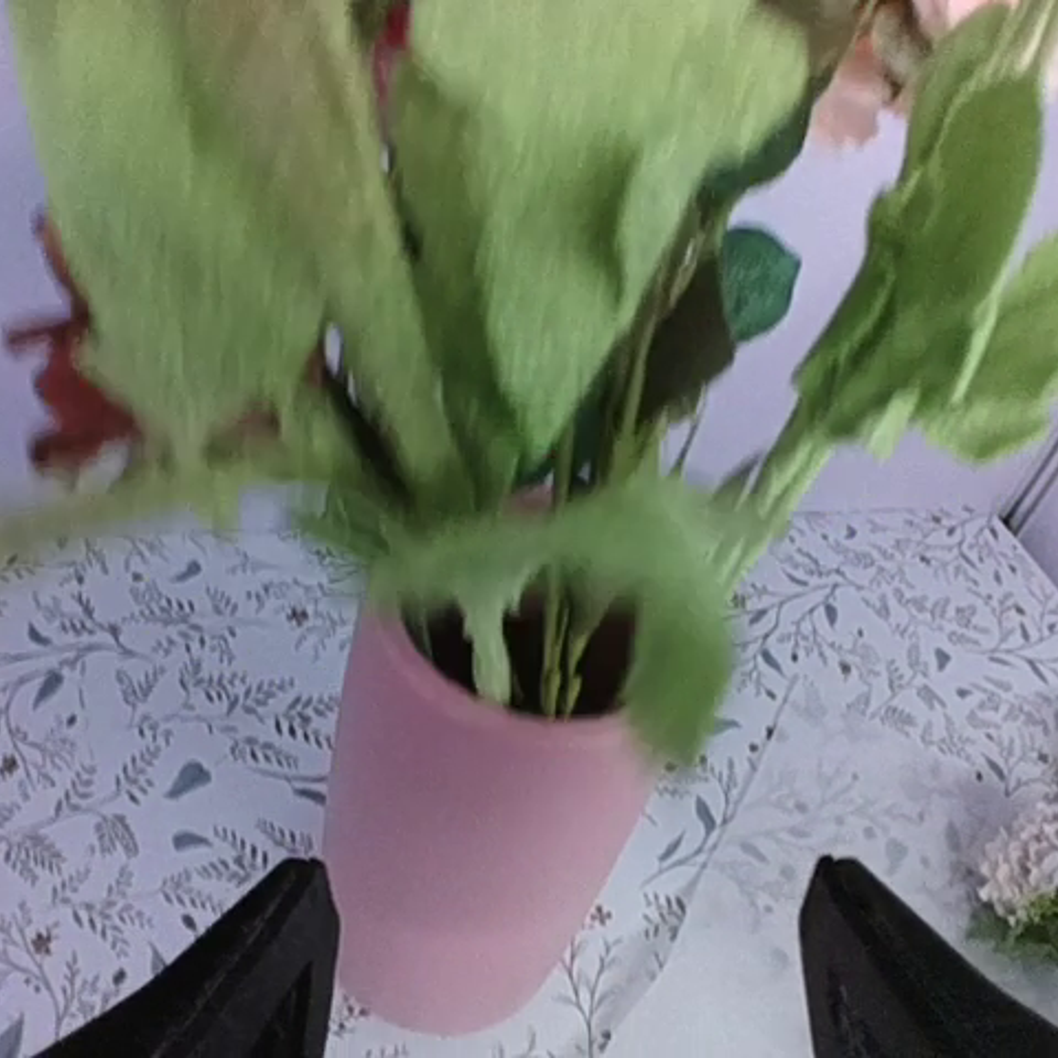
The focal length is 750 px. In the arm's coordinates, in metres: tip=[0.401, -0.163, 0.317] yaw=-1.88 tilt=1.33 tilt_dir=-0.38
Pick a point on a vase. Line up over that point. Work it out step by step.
Vase: at (474, 823)
Going straight down, the gripper lands: below the picture
Offset right in the picture: about -0.004 m
Offset up in the picture: about 0.047 m
Picture right, in the arm's axes = (cos(yaw), sin(yaw)) = (cos(-1.88), sin(-1.88)) = (-0.304, -0.953)
Picture up, in the arm's axes = (-sin(yaw), cos(yaw)) = (0.953, -0.304)
Move = offset right * picture right + offset up * picture up = -0.004 * (-0.304, -0.953) + 0.047 * (0.953, -0.304) = (0.046, -0.010) m
Goal = tip + move = (0.401, -0.163) + (0.046, -0.010) = (0.447, -0.173) m
Distance to move = sqrt(0.046^2 + (-0.010)^2) = 0.047 m
Lined up before moving (within 0.02 m)? 0.047 >= 0.02, so no
